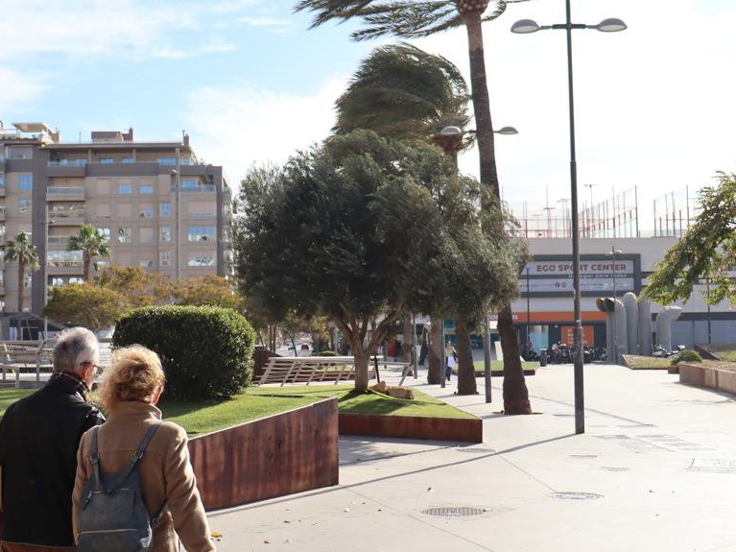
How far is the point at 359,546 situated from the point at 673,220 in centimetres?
7868

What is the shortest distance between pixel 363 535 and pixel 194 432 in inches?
92.9

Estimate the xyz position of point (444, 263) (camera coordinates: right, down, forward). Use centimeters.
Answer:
(128, -21, 1637)

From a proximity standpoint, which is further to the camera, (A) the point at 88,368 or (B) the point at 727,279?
(B) the point at 727,279

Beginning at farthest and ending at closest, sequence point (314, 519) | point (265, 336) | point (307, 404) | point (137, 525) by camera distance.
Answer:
point (265, 336) → point (307, 404) → point (314, 519) → point (137, 525)

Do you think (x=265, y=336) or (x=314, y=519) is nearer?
(x=314, y=519)

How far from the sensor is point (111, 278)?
59520mm

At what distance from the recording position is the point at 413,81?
26.2 m

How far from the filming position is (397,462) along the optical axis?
1281 cm

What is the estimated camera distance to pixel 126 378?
3.49 meters

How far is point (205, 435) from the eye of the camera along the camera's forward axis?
30.0 ft

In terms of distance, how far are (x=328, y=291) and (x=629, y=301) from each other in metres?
44.6

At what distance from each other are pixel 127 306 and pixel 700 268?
168 feet

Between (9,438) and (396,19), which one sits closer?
(9,438)

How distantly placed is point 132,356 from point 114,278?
189ft

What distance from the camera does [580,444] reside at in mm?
15128

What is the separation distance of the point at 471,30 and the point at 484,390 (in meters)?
12.0

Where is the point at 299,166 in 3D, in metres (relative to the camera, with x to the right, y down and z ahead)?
(-1.26, -2.02, 17.77)

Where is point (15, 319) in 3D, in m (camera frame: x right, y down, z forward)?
(-28.11, 3.46, 75.42)

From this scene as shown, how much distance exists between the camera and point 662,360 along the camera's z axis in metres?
47.6

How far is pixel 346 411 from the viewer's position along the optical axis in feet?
52.5

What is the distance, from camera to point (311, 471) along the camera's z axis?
1060cm

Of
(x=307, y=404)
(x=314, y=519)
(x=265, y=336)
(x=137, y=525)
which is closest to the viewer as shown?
(x=137, y=525)
